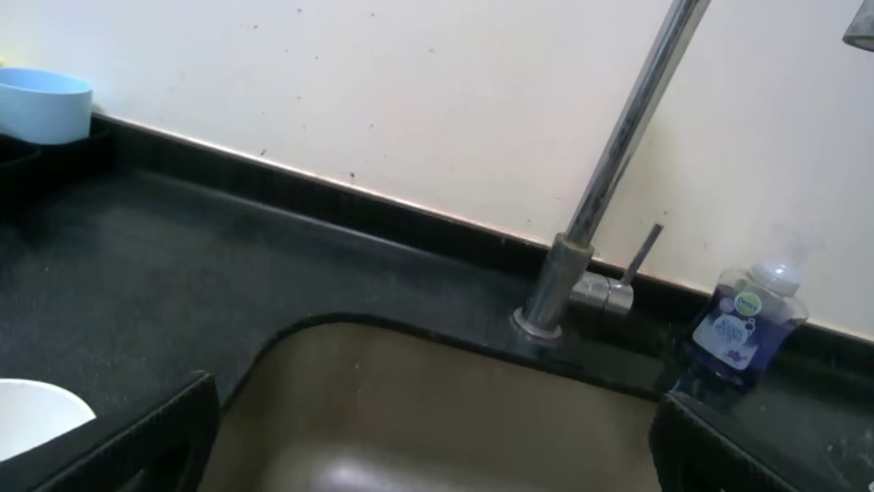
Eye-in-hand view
how far ahead along the gripper direction is the faucet @ x=568, y=284
29.1 cm
how far left-right is the faucet @ x=568, y=284 relative to the hand
12.1 cm right
